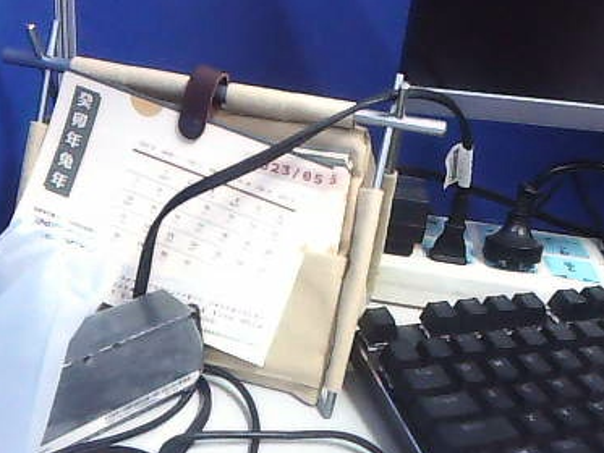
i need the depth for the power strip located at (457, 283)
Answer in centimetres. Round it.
Approx. 48 cm.
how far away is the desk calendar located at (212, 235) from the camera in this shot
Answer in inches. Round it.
Approx. 16 in.
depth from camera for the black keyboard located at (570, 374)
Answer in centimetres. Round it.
Approx. 38 cm.
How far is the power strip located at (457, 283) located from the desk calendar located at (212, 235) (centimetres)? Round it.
Approx. 17 cm.
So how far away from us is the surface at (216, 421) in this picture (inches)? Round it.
Approx. 15 in.
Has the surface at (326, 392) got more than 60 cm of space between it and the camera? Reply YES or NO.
NO.
